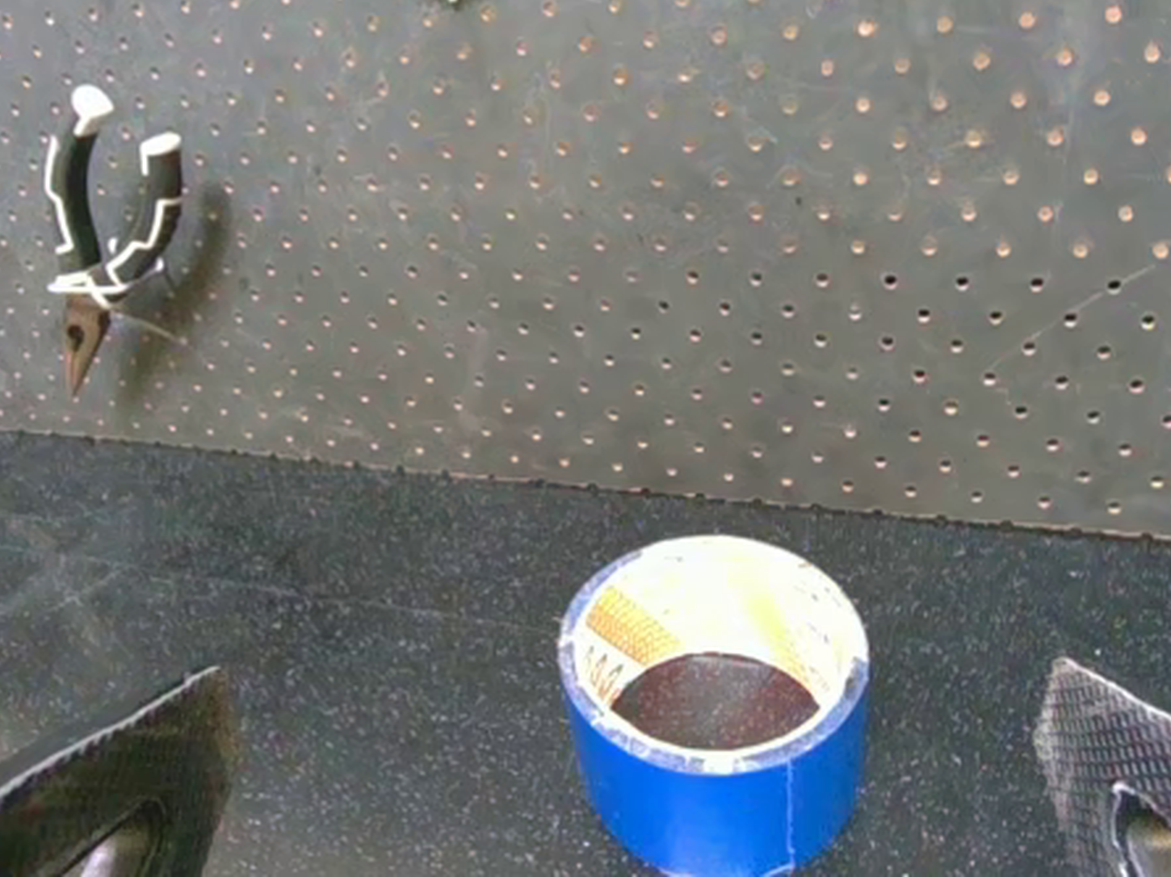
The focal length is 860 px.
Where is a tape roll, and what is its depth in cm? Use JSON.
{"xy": [723, 802], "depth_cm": 22.1}
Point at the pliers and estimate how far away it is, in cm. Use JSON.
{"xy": [98, 277], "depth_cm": 40.1}
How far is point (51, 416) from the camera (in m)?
0.498
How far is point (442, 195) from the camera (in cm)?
37.1
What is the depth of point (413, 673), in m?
0.318
